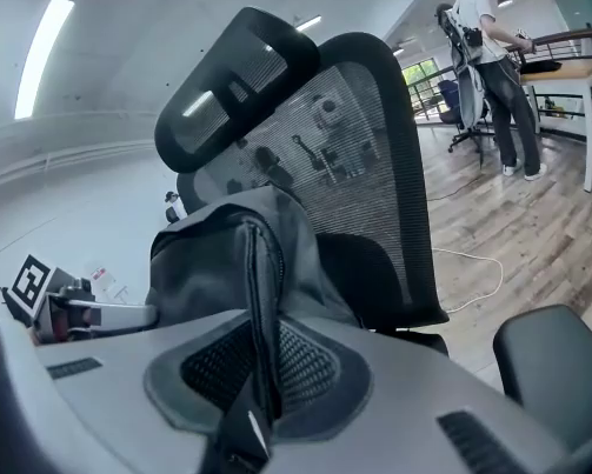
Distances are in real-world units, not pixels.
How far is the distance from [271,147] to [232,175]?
10.8cm

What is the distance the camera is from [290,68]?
0.20 m

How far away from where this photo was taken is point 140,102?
7.678ft

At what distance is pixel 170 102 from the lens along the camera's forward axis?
26.3cm

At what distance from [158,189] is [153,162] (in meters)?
0.74

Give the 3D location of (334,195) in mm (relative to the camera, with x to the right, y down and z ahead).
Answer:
(64, -66, 286)

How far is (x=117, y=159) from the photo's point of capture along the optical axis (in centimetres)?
223.1

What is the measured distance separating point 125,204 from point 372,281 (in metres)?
3.76

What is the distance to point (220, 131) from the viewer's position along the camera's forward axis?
0.30 m

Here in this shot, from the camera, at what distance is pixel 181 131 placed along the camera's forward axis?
0.952 ft

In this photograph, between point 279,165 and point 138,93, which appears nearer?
point 279,165

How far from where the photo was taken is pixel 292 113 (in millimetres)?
249

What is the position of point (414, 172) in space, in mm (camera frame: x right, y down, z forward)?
(168, -87, 221)

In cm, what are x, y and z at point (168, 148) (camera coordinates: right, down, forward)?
(-26.8, -19.0, 29.6)

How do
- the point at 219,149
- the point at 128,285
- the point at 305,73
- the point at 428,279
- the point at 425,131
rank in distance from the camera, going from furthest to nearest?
1. the point at 425,131
2. the point at 128,285
3. the point at 219,149
4. the point at 428,279
5. the point at 305,73

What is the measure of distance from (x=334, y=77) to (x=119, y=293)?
3.20 meters

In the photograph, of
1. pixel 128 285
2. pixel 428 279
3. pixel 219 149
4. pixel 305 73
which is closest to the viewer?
pixel 305 73

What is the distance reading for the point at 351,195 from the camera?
0.903 feet

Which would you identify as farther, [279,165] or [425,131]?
[425,131]

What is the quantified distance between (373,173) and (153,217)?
3844 mm

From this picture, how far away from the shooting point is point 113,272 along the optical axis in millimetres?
1806

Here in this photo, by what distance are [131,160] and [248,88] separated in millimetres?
4207

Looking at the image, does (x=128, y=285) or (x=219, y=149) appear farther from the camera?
(x=128, y=285)
